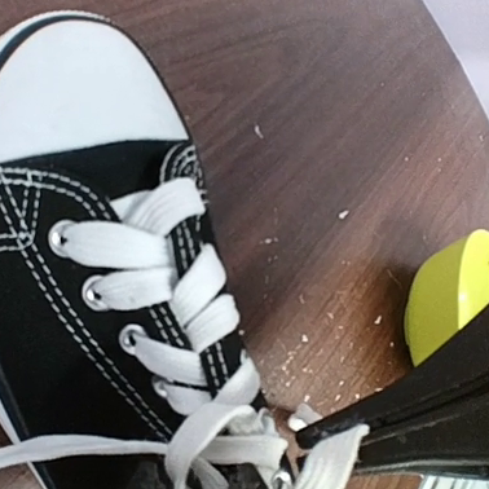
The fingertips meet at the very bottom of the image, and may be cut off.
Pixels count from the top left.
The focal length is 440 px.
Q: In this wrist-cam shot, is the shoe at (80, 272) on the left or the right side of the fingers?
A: Left, I think.
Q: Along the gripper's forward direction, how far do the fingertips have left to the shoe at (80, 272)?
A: It's 38 mm.
